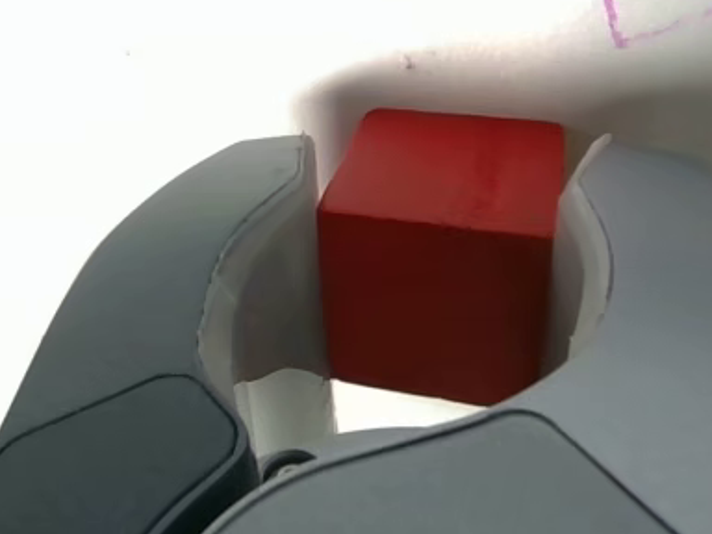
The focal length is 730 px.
how wide would u say the red cube is
a) 36 mm b) 18 mm c) 9 mm d) 4 mm
a
What does the red cube measure lengthwise?
a) 24 mm b) 54 mm
b
